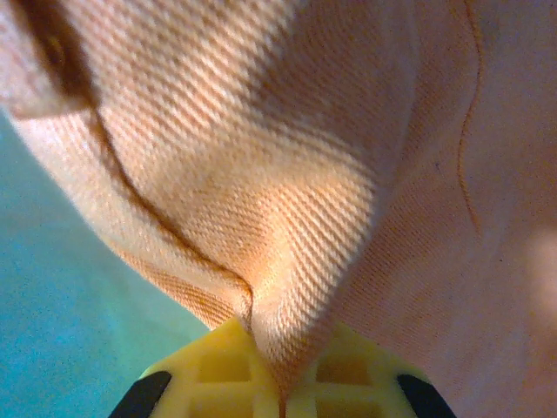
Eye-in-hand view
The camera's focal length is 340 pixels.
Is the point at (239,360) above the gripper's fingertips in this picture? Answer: No.
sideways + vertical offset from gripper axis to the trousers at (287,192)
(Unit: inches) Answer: 0.0 in right; 1.7 in up.
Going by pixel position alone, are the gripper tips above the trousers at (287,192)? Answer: No.
